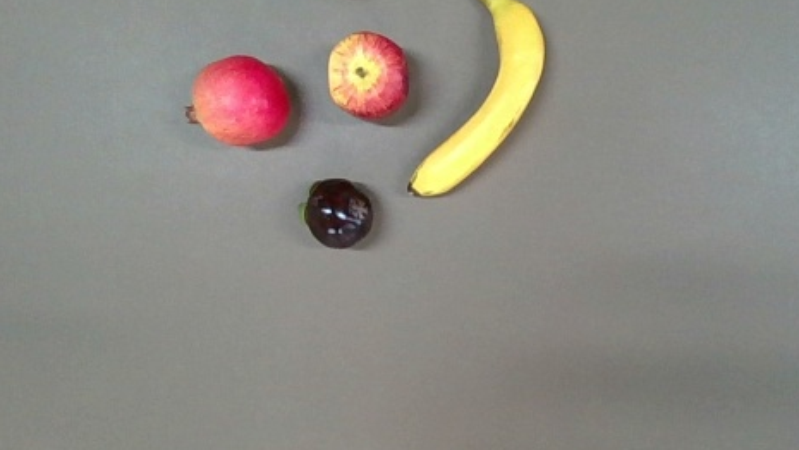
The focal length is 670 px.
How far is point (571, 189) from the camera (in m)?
0.605
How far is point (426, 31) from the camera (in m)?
0.593
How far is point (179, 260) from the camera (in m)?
0.635
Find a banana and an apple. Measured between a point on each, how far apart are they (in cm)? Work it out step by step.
Banana: at (480, 136), depth: about 56.9 cm
Apple: at (370, 72), depth: about 53.9 cm
Offset across the image: about 10.1 cm
Depth offset = 56.9 - 53.9 = 3.0 cm
Total distance = sqrt(offset across the image^2 + depth offset^2) = sqrt(10.1^2 + 3.0^2) = 10.5 cm
